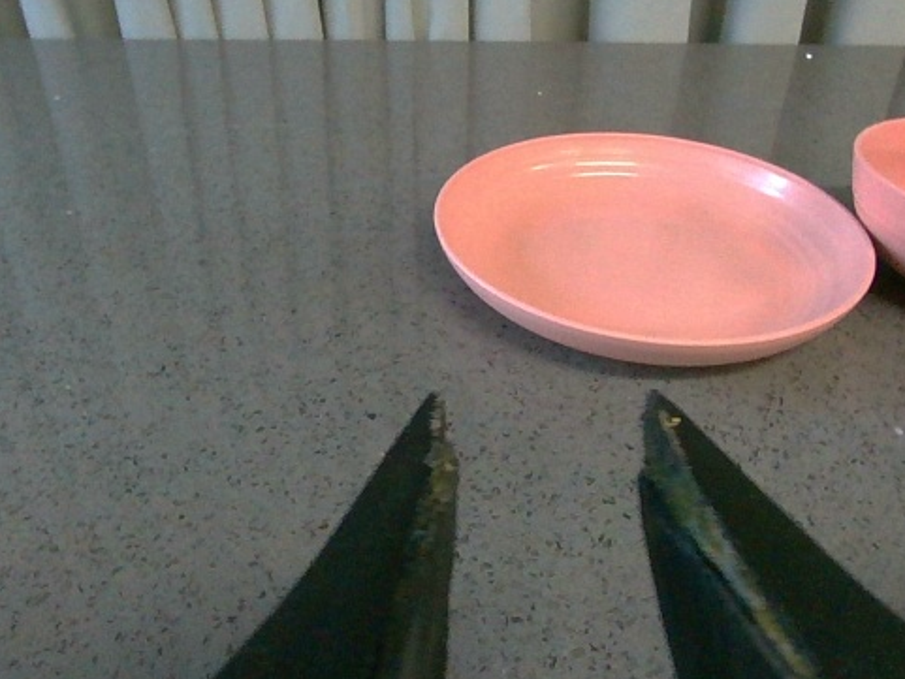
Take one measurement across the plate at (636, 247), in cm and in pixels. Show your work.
Actual size: about 18.3 cm
Edges: (435, 218), (869, 280)
Size in pixels = sqrt((869 - 435)^2 + (280 - 218)^2) = 438 px
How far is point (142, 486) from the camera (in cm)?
24.1
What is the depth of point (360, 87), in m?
0.593
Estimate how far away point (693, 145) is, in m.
0.419
